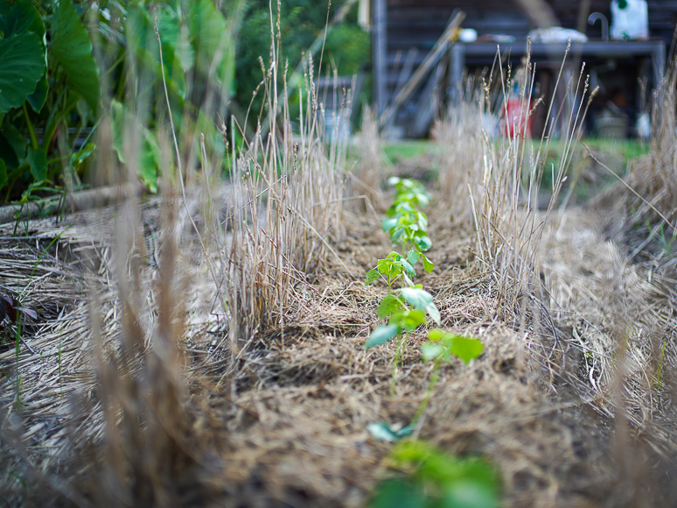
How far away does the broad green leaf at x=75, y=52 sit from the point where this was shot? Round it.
about 2.5 m
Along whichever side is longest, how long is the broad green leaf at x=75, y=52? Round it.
about 0.5 m
